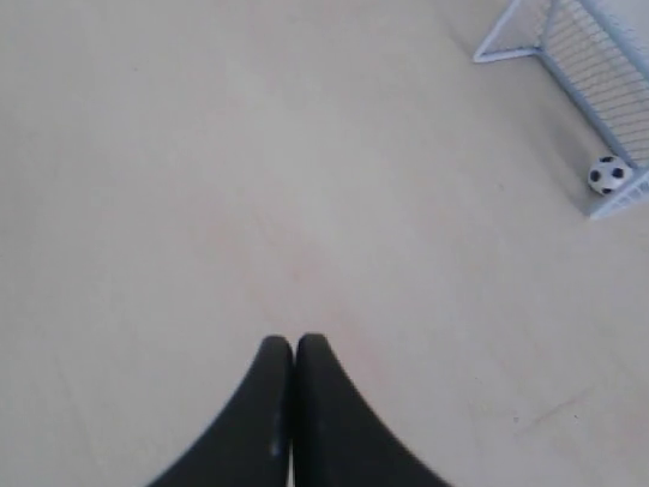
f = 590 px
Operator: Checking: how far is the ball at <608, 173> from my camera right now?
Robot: Approximately 54.8 cm.
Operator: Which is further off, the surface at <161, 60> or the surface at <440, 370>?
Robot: The surface at <161, 60> is farther.
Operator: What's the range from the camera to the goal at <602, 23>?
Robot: The camera is 49.5 cm from the goal at <602, 23>.
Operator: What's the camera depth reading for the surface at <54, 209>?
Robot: Depth: 41.5 cm.
